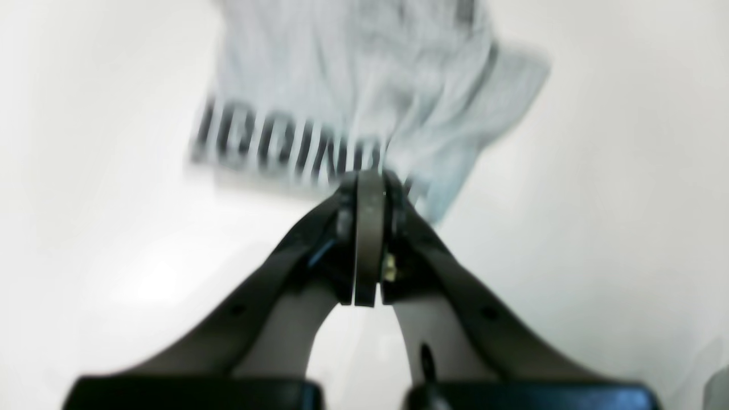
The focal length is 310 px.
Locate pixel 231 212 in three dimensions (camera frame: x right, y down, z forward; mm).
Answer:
(-99, 3, 221)

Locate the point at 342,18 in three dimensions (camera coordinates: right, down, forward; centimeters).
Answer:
(-2.4, -15.9, 25.8)

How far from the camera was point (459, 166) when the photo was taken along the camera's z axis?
25.4 centimetres

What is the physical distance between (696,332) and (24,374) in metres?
0.51

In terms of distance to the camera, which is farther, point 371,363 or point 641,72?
point 641,72

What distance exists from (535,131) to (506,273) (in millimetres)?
129

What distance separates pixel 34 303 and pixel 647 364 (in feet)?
1.49

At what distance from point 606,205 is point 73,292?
0.41 metres

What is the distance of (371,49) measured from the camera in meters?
0.26

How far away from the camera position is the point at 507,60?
27.6cm

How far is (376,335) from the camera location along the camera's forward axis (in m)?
0.22

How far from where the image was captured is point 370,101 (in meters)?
0.25

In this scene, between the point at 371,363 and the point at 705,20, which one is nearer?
the point at 371,363

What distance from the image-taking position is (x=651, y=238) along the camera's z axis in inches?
10.77

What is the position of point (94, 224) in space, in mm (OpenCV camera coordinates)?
(-186, 11, 207)

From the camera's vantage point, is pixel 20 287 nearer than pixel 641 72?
Yes

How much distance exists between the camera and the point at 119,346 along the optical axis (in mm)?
198

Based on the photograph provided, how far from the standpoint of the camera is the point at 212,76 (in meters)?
0.23

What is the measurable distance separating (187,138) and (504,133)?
25.3 cm

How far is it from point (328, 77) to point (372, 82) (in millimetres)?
35

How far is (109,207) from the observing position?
0.690 feet
